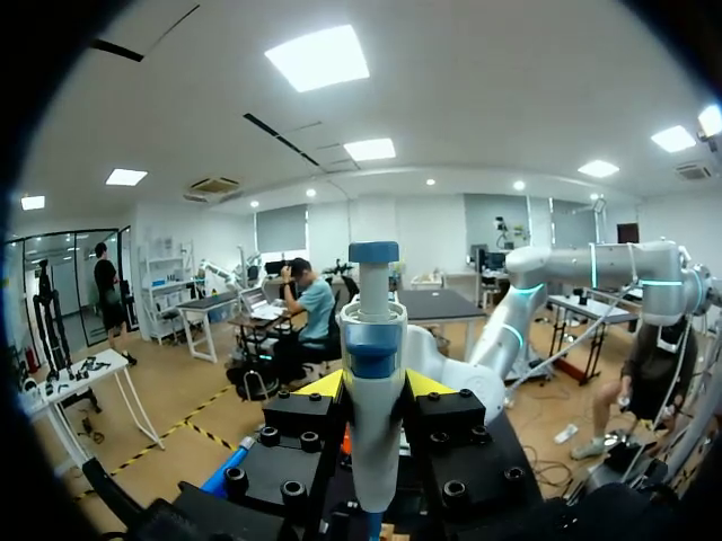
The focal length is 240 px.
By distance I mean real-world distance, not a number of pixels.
Going straight from point x=547, y=192 to point x=423, y=196 covers 295 cm.
Point x=423, y=196 sits 504 cm from the camera.
The distance between the lens and point x=241, y=233 is 551 cm.
Measured from the camera, point x=192, y=331 is 346 cm away.
Seen from the camera, of point x=491, y=295 and point x=195, y=414 the further one is point x=491, y=295.
Point x=344, y=271 lies at roughly 473 cm from the camera.
In this image, the depth of point x=547, y=192 is roughly 403 cm.
